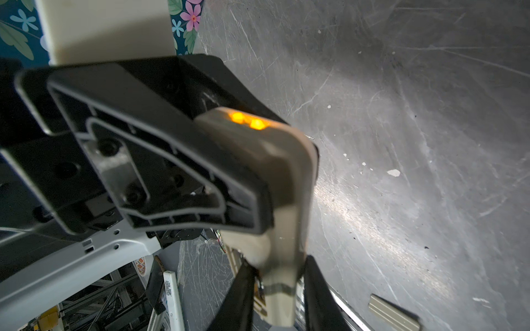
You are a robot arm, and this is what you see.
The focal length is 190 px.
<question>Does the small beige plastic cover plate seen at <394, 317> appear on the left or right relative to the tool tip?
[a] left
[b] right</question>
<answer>b</answer>
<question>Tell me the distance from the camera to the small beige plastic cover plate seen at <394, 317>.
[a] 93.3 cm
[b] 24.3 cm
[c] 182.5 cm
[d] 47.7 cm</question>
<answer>b</answer>
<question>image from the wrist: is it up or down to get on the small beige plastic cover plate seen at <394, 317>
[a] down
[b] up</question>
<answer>a</answer>
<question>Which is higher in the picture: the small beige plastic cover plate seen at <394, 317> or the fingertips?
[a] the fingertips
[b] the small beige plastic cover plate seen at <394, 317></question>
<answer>a</answer>
